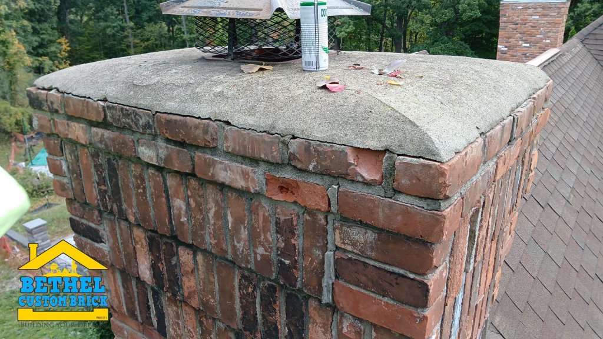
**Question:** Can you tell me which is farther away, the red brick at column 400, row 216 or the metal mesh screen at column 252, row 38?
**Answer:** The metal mesh screen

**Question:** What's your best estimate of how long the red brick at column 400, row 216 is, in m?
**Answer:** ~0.188 metres

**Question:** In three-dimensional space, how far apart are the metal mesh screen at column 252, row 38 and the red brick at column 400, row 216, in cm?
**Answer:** ~71.8 centimetres

